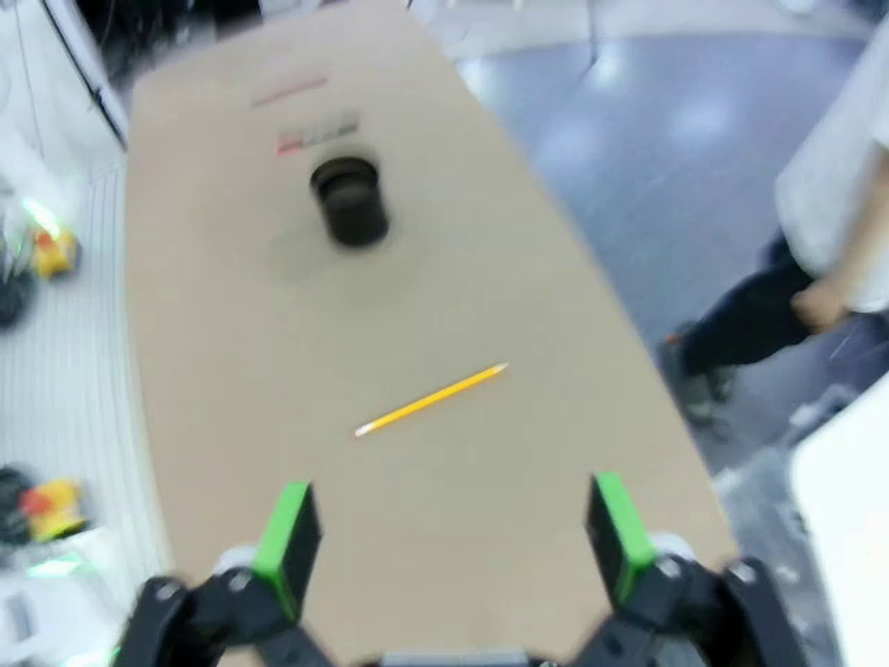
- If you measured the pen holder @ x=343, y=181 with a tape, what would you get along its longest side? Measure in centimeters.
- 11.1 cm
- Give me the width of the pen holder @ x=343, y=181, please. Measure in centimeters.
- 7.0 cm
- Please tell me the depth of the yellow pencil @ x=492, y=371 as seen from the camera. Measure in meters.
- 0.555 m
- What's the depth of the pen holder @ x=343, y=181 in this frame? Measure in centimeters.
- 58.2 cm
